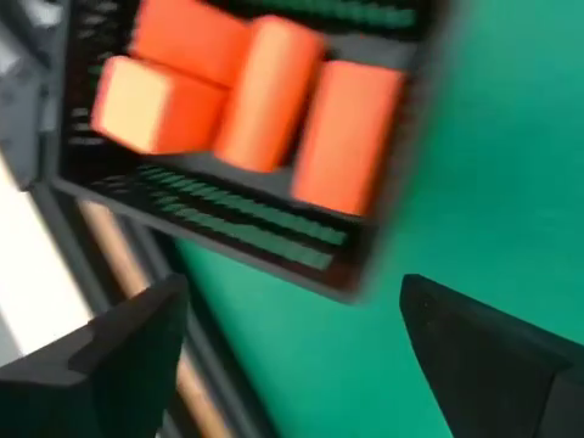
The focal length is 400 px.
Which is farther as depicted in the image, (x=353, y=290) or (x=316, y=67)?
(x=316, y=67)

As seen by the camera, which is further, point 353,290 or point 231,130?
point 231,130

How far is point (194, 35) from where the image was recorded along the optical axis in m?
0.16

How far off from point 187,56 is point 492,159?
0.440 ft

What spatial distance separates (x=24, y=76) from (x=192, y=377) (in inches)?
7.68

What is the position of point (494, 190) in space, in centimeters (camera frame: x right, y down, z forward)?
(8.5, -1.2, 17.1)

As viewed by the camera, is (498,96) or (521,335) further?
(498,96)

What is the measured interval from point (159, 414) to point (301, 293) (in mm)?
139

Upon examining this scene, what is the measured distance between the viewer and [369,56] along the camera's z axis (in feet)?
0.58

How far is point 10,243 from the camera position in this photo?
279 millimetres

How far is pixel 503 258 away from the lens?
17.5 cm

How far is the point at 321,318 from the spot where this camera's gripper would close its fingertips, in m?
0.10

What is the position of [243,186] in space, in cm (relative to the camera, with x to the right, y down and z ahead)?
(-2.5, -1.7, 20.5)

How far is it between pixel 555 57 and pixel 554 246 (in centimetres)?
7.4

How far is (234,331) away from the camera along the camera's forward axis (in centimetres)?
22.8

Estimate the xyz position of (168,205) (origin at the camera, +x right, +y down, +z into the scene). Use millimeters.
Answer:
(-58, -7, 182)

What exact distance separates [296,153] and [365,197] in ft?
0.17

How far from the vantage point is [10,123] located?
0.730ft

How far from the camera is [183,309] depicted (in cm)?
8.7

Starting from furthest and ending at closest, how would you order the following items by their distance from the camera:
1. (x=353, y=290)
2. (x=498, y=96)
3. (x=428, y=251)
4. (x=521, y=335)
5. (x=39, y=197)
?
(x=39, y=197), (x=428, y=251), (x=498, y=96), (x=353, y=290), (x=521, y=335)

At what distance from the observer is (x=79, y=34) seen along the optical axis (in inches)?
6.72

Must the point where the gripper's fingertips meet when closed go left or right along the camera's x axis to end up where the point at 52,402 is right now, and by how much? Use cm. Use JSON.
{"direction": "left", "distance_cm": 3.0}

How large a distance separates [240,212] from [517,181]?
120 millimetres

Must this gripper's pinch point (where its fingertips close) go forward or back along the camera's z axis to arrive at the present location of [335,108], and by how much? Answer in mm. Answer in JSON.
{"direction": "forward", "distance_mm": 40}

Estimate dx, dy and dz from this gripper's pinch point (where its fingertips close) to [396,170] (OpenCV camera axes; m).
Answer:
(0.032, -0.036, 0.024)

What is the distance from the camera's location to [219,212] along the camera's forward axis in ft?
0.60

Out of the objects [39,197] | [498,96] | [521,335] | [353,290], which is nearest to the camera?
[521,335]
